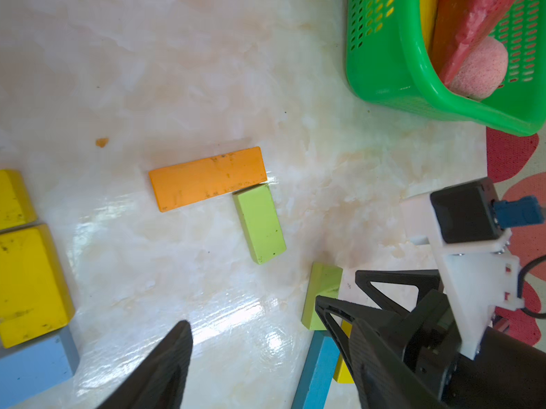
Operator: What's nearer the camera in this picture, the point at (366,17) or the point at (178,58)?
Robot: point at (178,58)
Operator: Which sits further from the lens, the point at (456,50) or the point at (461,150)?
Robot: point at (461,150)
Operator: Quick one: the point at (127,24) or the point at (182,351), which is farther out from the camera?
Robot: point at (127,24)
